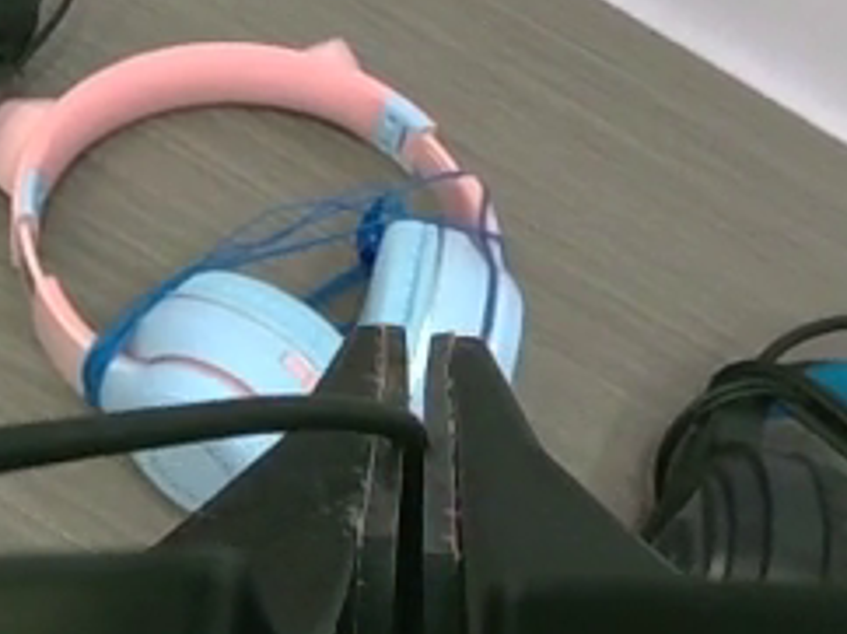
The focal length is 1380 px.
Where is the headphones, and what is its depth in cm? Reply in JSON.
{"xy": [211, 334], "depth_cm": 43.4}
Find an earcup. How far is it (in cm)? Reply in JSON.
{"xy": [435, 281], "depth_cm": 46.7}
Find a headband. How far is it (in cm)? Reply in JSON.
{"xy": [26, 141], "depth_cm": 50.4}
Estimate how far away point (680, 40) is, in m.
0.686
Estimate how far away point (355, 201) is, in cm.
56.7
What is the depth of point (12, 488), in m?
0.459
